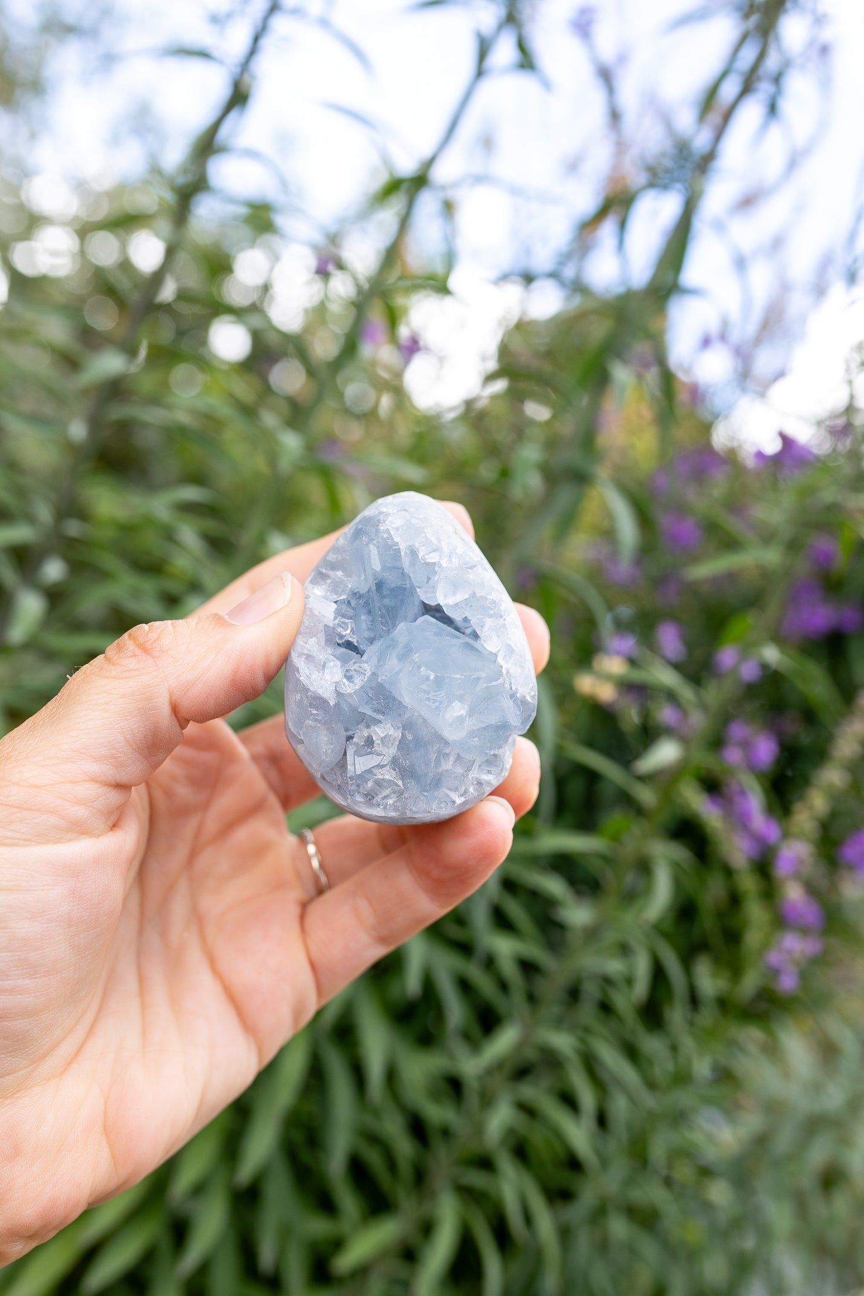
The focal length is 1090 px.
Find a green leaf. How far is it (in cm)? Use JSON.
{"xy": [272, 1106], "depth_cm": 48.2}
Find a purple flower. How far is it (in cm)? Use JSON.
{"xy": [749, 822], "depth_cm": 60.0}
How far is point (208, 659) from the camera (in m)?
0.30
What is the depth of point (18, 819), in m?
0.30
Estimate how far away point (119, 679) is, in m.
0.30
